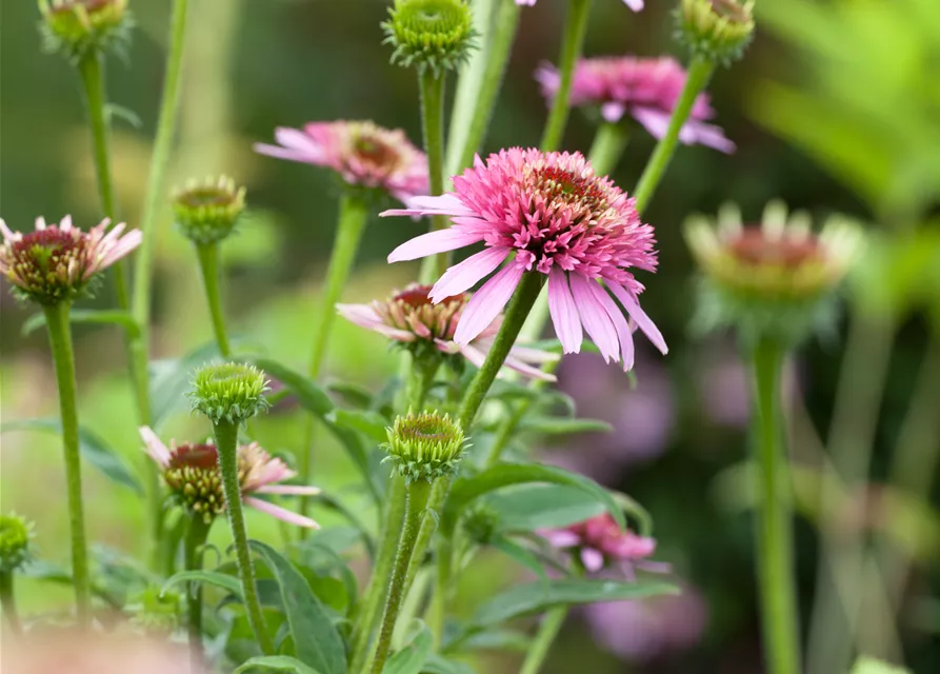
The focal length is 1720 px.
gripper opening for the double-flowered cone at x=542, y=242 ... 8.4cm
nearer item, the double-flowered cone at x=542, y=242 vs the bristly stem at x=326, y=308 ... the double-flowered cone
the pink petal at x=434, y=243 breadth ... 0.7cm
